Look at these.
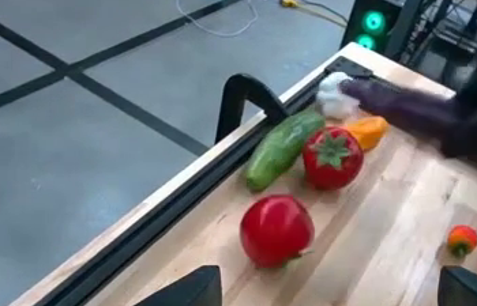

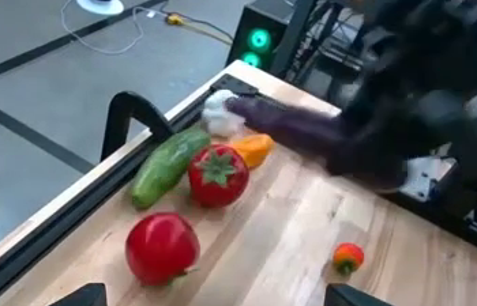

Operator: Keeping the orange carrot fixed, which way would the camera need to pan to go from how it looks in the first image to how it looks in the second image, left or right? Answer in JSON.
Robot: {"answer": "right"}
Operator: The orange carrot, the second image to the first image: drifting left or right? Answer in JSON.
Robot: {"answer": "right"}
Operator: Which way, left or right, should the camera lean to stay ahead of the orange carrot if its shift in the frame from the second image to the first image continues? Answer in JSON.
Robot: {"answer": "right"}
